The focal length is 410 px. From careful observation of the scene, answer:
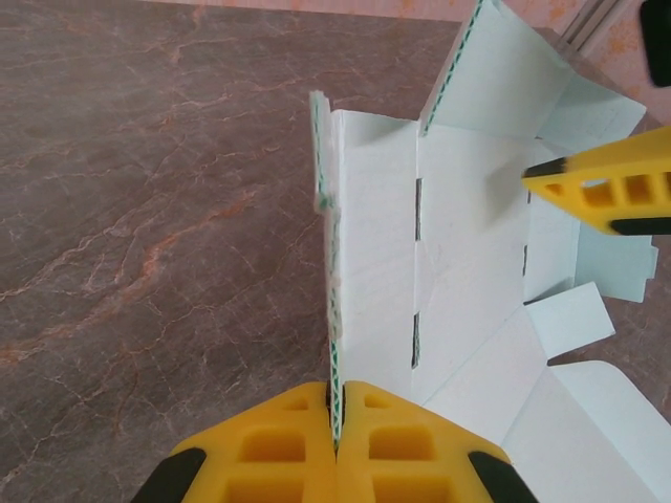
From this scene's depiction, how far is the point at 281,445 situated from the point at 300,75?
1.168 feet

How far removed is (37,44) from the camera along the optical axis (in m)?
0.299

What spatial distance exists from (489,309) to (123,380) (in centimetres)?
17.0

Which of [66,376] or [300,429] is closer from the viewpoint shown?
[300,429]

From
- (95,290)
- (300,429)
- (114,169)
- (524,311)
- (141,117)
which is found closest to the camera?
(300,429)

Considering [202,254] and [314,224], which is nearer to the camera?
[202,254]

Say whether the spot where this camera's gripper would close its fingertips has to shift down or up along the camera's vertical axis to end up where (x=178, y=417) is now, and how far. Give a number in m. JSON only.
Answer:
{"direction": "down", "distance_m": 0.040}

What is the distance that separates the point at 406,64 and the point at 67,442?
0.433 m

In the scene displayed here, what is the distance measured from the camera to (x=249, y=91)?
33.6 cm

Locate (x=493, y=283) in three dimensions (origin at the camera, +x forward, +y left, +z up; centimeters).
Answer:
(18.7, -7.4, -1.4)

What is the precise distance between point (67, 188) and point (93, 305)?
0.262ft

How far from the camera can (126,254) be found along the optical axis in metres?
0.225

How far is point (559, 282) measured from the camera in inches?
10.02

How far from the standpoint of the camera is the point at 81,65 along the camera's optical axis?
11.78 inches

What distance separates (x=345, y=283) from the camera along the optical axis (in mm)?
101

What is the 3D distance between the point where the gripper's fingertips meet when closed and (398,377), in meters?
0.039

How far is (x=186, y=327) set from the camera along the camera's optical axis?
21.1 centimetres

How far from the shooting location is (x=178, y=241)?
0.238 m

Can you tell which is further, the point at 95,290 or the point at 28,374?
the point at 95,290

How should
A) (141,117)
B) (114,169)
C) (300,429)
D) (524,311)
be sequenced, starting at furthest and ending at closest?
(141,117) → (114,169) → (524,311) → (300,429)

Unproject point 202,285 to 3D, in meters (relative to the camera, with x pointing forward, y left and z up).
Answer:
(0.227, 0.070, -0.018)

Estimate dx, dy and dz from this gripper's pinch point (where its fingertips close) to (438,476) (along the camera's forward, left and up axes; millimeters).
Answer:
(-36, -14, 3)

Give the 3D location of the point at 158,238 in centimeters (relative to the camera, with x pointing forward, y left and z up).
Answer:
(23.6, 9.8, 0.8)

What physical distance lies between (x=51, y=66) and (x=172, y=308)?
8.36 inches

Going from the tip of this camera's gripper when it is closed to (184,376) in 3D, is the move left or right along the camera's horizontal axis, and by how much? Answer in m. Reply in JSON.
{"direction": "left", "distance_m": 0.072}

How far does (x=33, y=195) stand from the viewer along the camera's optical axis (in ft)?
0.752

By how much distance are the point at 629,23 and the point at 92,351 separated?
796 mm
